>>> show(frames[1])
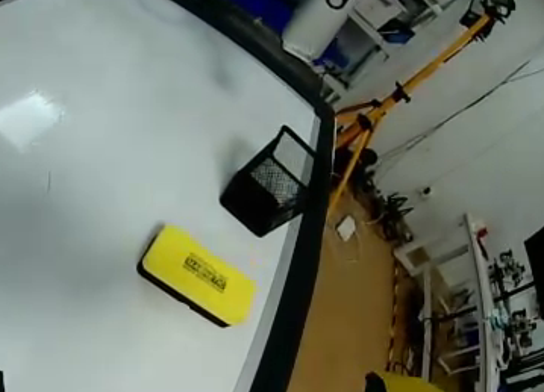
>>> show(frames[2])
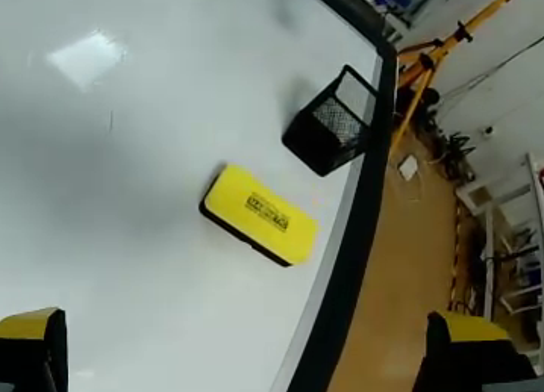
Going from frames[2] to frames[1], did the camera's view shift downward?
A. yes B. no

B

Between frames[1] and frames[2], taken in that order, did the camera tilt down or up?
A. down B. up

A

